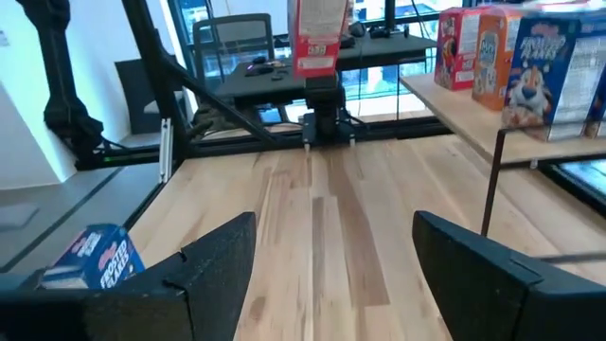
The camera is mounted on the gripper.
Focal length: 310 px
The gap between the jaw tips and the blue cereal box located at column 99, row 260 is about 28.8 centimeters.
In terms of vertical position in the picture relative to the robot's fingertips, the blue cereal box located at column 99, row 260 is further down.
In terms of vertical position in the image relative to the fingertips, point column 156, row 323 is further down.
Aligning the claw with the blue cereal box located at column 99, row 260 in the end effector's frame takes 21.2 centimeters to the left and 12.8 centimeters down.
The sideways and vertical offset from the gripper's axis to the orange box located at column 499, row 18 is 22.9 centimeters to the right and 10.1 centimeters up.
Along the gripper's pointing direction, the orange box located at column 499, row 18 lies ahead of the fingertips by 33.2 centimeters.
